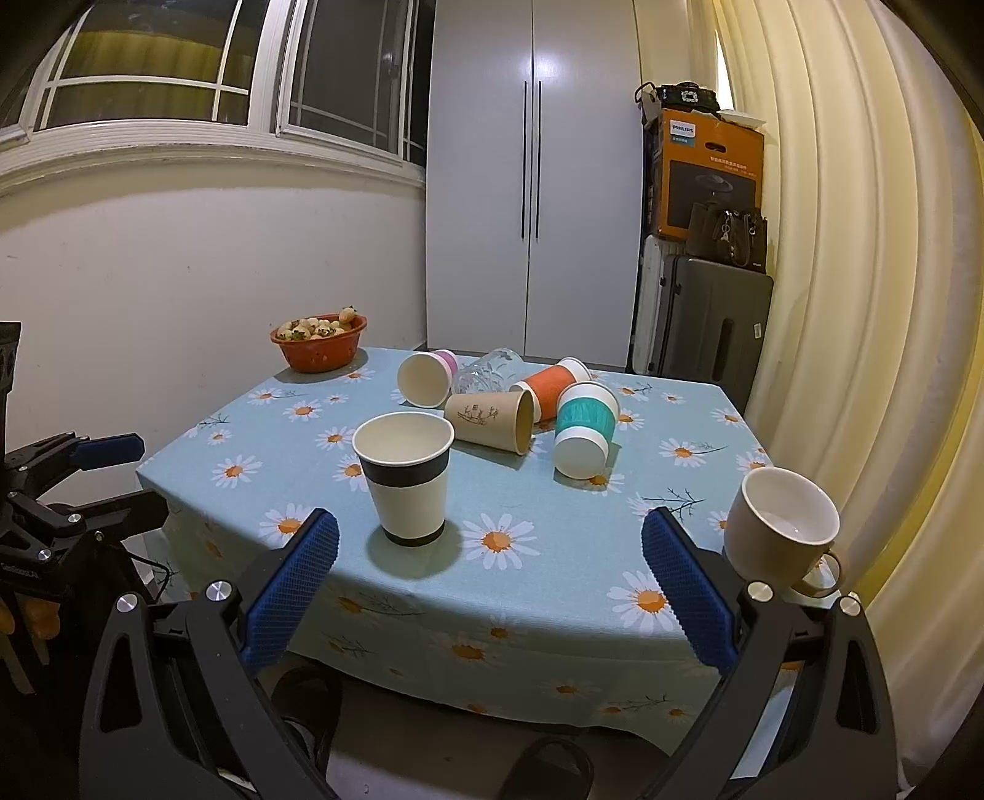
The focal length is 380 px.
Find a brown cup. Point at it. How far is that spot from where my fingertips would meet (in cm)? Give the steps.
Where the fingertips would meet: pixel (490, 513), depth ≈ 12.9 cm
Brown cup: pixel (488, 419), depth ≈ 39.3 cm
Forward = object depth - fingertip depth = 39.3 - 12.9 = 26.4 cm
Right of the fingertips ≈ 0.0 cm
Down from the fingertips ≈ -2.6 cm
Straight-line distance = sqrt(forward^2 + right^2 + down^2) = sqrt(26.4^2 + 0.0^2 + (-2.6)^2) = 26.5 cm
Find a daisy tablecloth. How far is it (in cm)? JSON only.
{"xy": [542, 584], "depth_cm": 25.8}
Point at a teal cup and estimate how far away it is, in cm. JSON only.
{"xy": [582, 431], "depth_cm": 35.3}
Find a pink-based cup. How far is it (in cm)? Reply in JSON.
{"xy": [425, 379], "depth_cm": 50.3}
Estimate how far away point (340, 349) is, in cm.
61.6
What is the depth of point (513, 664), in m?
0.257
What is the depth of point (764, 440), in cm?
106.3
